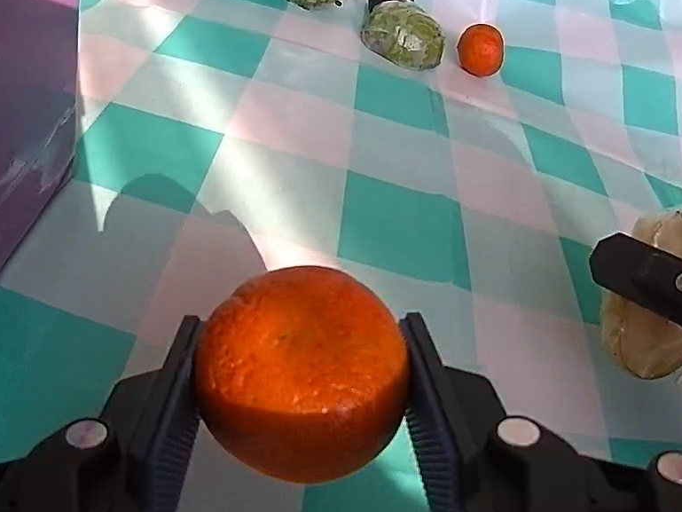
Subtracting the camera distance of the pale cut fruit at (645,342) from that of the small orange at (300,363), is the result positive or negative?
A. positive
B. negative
B
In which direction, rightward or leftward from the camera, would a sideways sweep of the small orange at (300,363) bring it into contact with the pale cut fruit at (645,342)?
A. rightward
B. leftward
A
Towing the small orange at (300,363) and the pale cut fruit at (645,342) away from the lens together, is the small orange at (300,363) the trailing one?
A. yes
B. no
A
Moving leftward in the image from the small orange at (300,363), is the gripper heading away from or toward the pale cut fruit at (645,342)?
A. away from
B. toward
A
